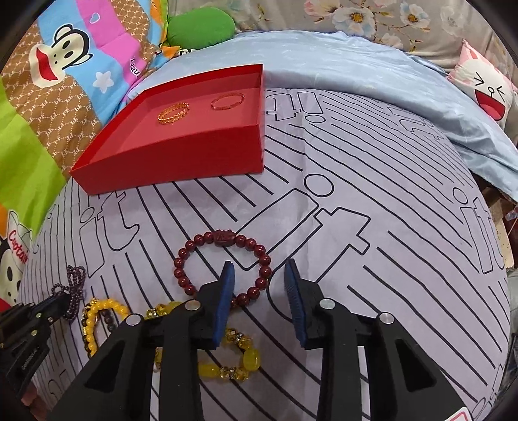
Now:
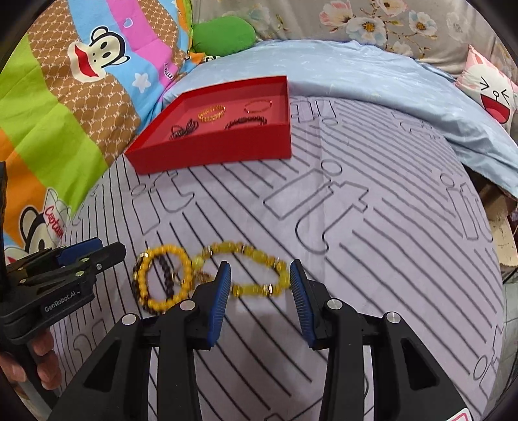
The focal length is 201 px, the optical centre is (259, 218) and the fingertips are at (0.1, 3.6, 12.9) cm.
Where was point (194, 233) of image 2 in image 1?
[137, 283]
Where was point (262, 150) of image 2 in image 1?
[226, 162]
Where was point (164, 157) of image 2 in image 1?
[113, 174]
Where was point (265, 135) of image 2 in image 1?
[231, 141]
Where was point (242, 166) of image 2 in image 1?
[198, 186]
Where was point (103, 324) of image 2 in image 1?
[66, 372]
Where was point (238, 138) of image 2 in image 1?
[197, 145]
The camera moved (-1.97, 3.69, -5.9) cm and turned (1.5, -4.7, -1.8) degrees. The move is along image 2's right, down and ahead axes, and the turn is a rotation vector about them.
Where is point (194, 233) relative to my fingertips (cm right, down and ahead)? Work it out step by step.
Same point in image 1: (137, 283)
Lens distortion: too large to triangulate
Depth by eye ≈ 19.5 cm
Right of the camera ≈ -6.6 cm
Down from the camera ≈ 1.5 cm
Offset = (right, down, depth) - fingertips = (-6.6, 1.5, 19.5) - (0.1, 3.6, 12.9) = (-6.7, -2.1, 6.6) cm
If I closed now, would that point be between the fingertips? no
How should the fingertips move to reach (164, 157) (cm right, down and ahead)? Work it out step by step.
Same point in image 1: (113, 174)
Lens distortion: too large to triangulate
Depth by eye ≈ 24.5 cm
Right of the camera ≈ -13.1 cm
Down from the camera ≈ -8.3 cm
Offset = (right, down, depth) - fingertips = (-13.1, -8.3, 24.5) - (0.1, 3.6, 12.9) = (-13.2, -11.9, 11.6) cm
If I closed now, would that point be between the fingertips? no
